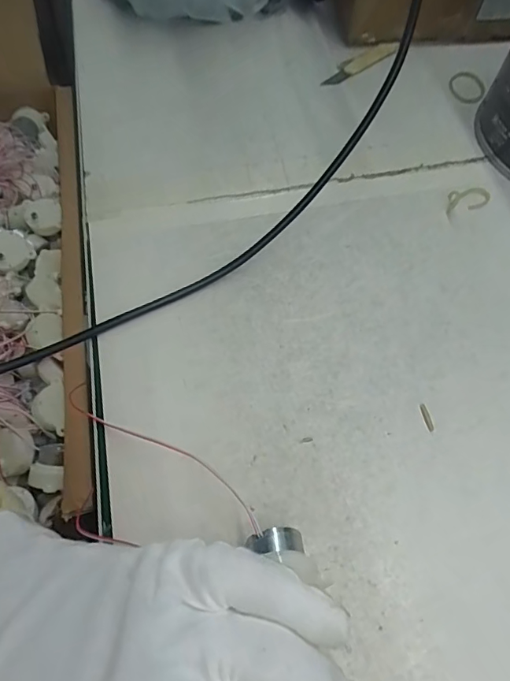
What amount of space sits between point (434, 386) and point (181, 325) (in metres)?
0.139

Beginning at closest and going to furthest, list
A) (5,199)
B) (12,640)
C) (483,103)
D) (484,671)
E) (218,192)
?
(12,640) → (484,671) → (218,192) → (483,103) → (5,199)

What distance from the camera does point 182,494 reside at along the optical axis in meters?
0.215

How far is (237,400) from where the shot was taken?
240mm

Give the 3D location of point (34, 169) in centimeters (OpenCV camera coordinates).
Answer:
(-21.1, -16.4, 44.6)

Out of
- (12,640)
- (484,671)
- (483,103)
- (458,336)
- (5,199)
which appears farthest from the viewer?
(5,199)

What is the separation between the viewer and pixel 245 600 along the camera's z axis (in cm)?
16.2

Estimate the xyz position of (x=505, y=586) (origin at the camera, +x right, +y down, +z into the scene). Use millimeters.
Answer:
(109, 107, 202)

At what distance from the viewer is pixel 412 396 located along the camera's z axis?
0.241 metres

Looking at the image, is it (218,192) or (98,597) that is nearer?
(98,597)

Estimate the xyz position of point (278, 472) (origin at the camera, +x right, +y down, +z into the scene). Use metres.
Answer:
(0.011, 0.063, 0.222)

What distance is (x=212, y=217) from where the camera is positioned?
0.291 metres

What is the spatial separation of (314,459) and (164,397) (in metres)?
0.082

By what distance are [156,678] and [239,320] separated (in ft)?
0.539

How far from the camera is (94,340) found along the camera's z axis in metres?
0.252

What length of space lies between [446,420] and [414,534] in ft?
0.194

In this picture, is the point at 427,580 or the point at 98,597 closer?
the point at 98,597

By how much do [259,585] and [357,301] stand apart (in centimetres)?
15.9

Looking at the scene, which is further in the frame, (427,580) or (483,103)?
(483,103)

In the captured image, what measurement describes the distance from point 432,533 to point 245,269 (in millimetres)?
166

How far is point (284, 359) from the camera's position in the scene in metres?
0.249

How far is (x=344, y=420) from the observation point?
0.767 ft

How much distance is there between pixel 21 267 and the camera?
38.2 centimetres
